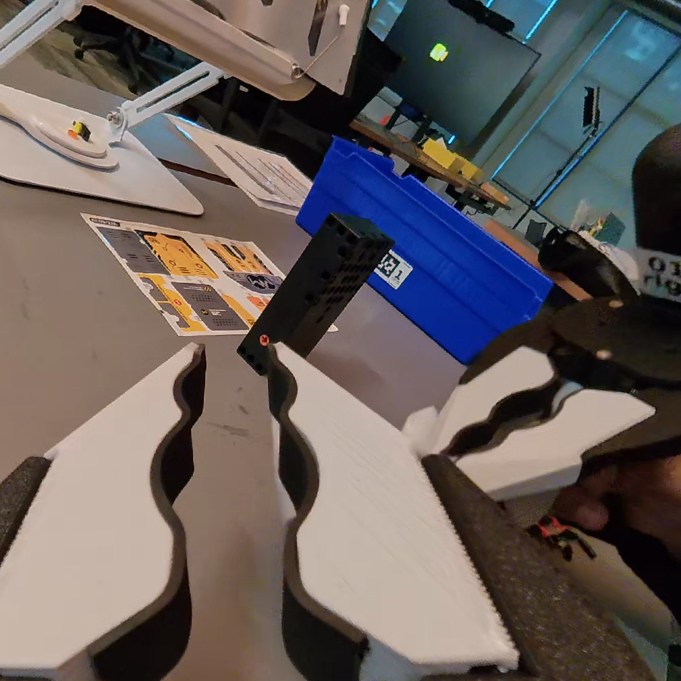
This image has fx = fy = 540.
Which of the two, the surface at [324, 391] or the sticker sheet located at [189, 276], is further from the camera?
the sticker sheet located at [189, 276]
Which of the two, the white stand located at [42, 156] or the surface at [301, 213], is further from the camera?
the surface at [301, 213]
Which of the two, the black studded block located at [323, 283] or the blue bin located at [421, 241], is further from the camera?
the blue bin
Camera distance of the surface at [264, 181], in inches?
30.0 in
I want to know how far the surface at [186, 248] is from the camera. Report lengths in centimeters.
43.1 cm
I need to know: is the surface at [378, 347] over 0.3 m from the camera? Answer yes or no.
yes
